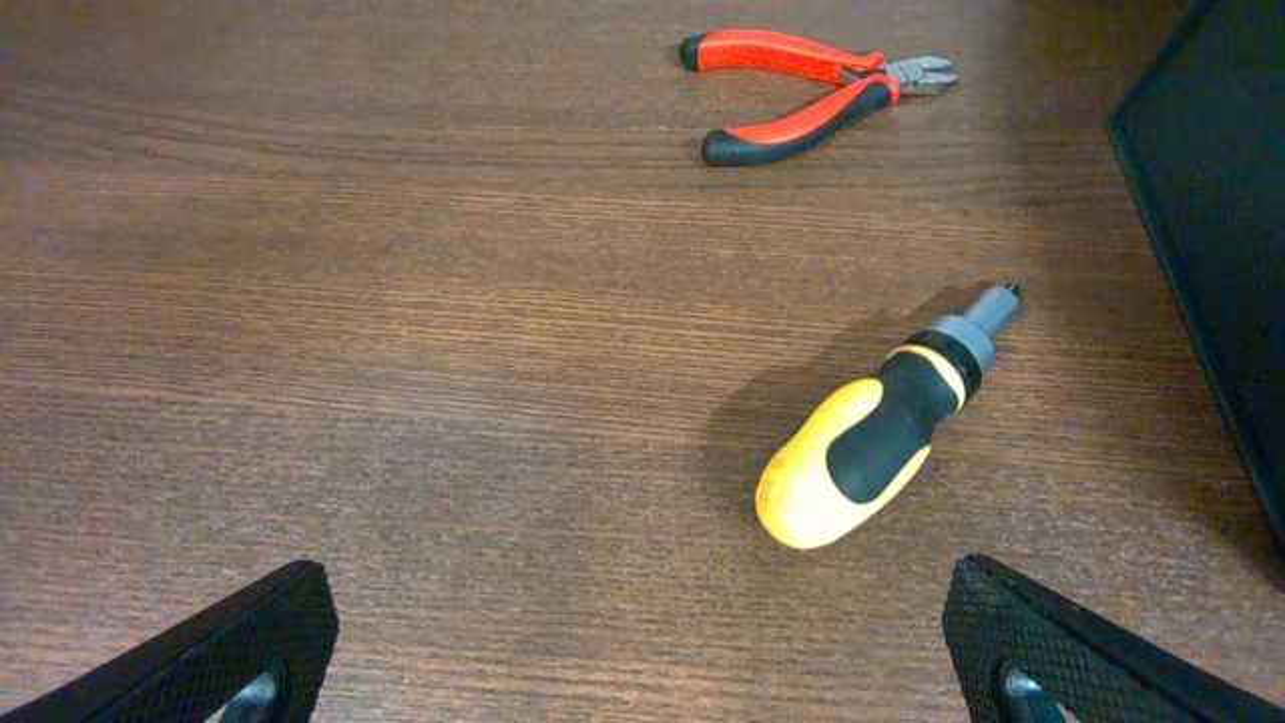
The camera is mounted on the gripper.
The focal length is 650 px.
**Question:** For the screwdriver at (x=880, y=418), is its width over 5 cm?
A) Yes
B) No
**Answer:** B) No

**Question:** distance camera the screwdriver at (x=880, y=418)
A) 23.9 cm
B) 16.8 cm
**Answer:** B) 16.8 cm

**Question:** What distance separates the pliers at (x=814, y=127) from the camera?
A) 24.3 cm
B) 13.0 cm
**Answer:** A) 24.3 cm

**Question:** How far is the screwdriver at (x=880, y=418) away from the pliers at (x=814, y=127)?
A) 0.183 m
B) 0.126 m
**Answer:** B) 0.126 m

